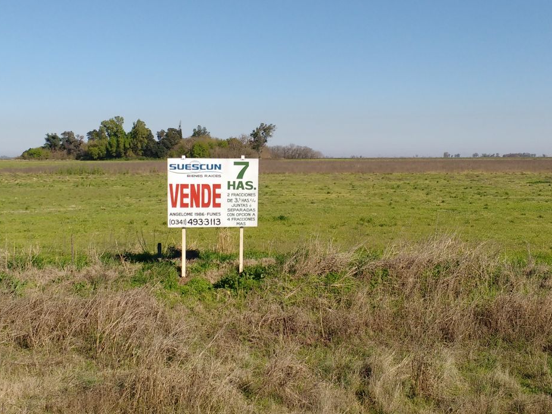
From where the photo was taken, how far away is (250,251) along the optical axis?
1239 centimetres

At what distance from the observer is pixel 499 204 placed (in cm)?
2837

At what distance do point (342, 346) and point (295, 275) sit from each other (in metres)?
2.25

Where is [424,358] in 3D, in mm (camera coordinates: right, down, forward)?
(1980, 2024, 7140)

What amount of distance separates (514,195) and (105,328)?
32.7 meters

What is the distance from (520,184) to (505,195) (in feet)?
45.9

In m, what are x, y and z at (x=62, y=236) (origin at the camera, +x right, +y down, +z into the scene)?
(-6.95, 0.96, 16.76)

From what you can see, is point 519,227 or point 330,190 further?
point 330,190

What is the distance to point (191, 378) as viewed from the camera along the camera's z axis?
6185 mm

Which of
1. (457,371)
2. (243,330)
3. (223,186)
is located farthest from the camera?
(223,186)

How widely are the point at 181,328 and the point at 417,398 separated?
3437 mm

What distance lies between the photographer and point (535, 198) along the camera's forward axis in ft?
107

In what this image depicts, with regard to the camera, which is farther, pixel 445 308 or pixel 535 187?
pixel 535 187

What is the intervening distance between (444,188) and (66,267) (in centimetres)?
3541

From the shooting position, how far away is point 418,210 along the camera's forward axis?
25.4 metres

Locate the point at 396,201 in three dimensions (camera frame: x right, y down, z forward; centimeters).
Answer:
(700, -36, 3062)

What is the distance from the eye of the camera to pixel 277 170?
234 ft

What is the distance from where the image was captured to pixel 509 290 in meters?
9.57

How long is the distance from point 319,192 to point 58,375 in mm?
31687

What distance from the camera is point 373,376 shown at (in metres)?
6.66

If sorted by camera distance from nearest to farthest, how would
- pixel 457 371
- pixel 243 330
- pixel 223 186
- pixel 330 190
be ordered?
pixel 457 371, pixel 243 330, pixel 223 186, pixel 330 190

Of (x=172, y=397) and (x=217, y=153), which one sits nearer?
(x=172, y=397)

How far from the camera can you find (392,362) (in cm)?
714
